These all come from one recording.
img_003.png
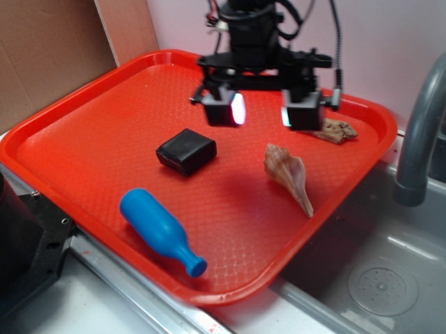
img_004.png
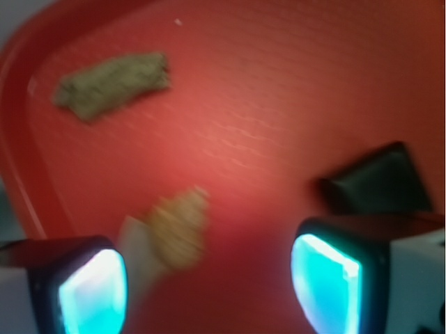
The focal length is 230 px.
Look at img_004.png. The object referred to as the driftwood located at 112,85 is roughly 6.7 centimetres long.
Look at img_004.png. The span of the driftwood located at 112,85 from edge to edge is 2.4 centimetres.
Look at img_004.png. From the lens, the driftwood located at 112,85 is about 11.9 centimetres away.
